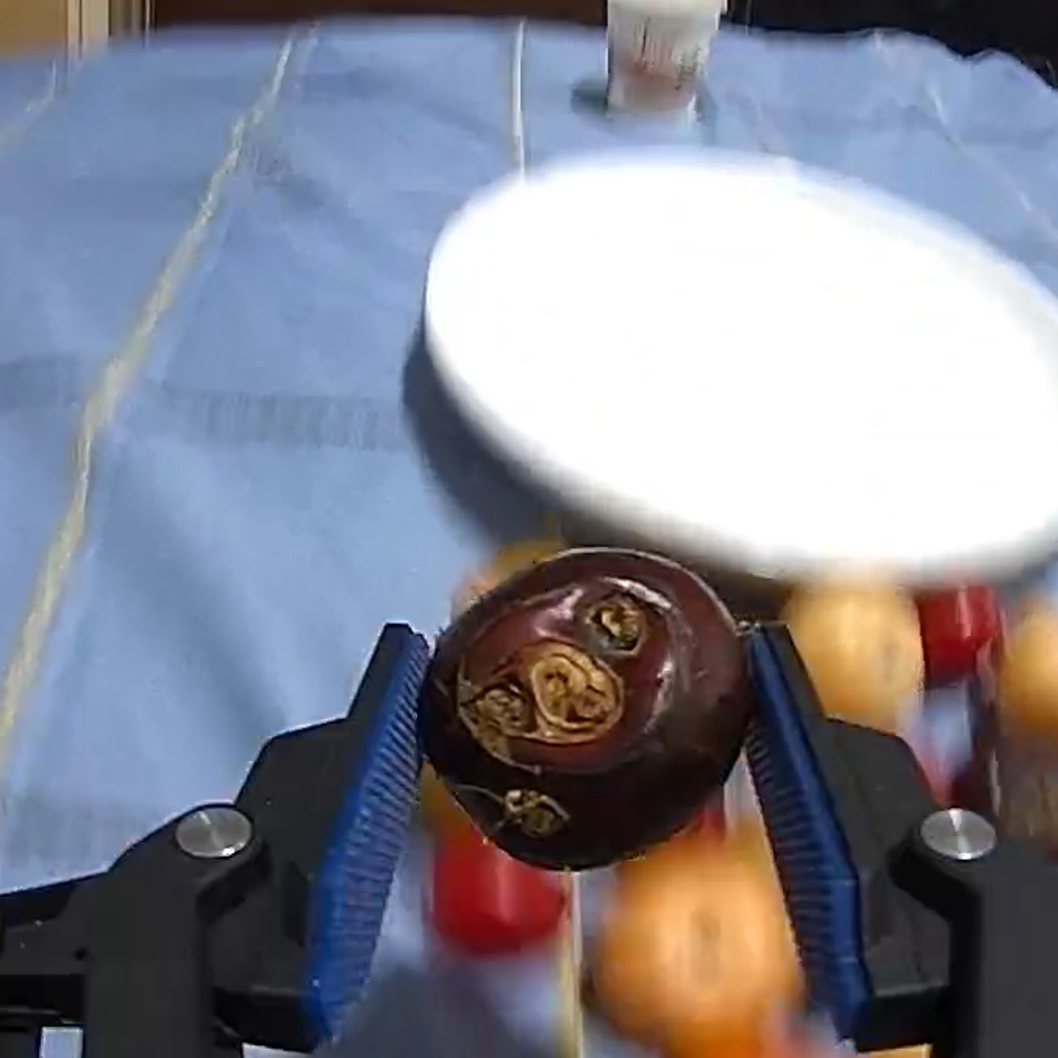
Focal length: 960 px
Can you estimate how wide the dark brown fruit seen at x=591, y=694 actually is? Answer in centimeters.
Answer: roughly 3.9cm
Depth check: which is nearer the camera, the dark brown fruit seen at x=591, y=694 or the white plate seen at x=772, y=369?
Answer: The nearer one is the dark brown fruit.
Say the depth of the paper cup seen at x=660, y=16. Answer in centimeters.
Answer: I'd say 51.0cm.
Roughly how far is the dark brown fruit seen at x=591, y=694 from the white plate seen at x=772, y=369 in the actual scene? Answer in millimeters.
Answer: 270mm
